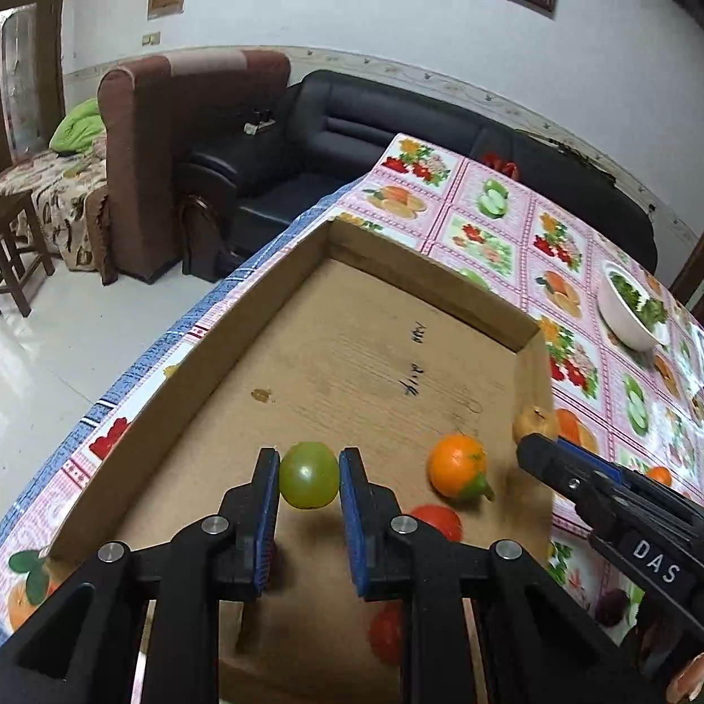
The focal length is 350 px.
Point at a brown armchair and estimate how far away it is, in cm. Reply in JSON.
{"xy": [161, 102], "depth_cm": 81.5}
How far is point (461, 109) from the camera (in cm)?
109.4
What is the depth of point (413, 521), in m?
0.08
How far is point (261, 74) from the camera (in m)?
1.12
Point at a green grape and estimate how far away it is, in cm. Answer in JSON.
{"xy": [308, 473], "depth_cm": 11.7}
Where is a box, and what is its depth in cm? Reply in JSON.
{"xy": [361, 344], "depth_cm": 23.9}
